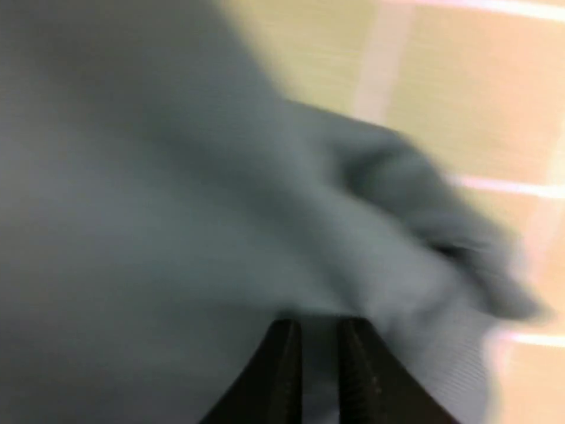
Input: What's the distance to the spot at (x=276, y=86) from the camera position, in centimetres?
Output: 12.6 centimetres
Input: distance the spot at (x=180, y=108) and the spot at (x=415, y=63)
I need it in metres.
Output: 0.055 metres
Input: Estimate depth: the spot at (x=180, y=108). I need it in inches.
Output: 4.9 inches
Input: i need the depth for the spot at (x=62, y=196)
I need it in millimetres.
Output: 127 millimetres
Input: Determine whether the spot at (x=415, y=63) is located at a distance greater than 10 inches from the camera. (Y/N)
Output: N
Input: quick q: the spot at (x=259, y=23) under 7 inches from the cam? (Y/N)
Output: Y
